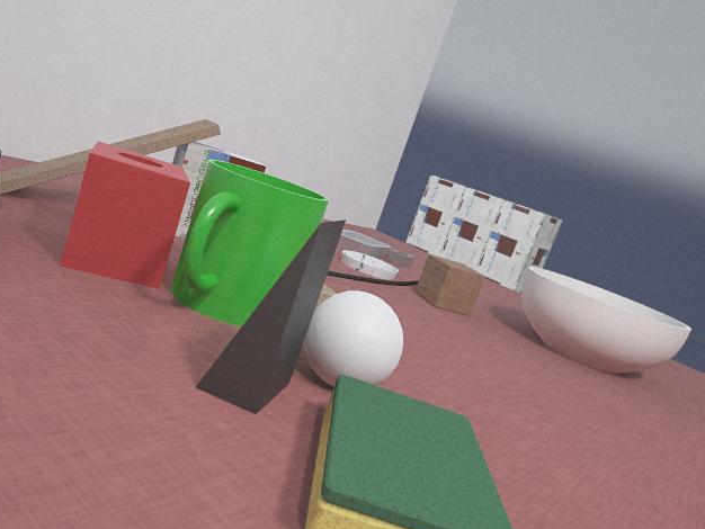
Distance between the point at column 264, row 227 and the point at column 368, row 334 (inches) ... 4.2
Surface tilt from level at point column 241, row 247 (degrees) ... 90
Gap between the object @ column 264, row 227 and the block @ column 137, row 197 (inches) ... 0.3
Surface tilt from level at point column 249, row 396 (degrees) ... 90
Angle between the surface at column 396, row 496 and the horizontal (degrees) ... 0
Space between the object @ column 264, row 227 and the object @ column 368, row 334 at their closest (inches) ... 1.9
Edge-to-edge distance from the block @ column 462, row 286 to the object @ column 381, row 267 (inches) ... 1.5
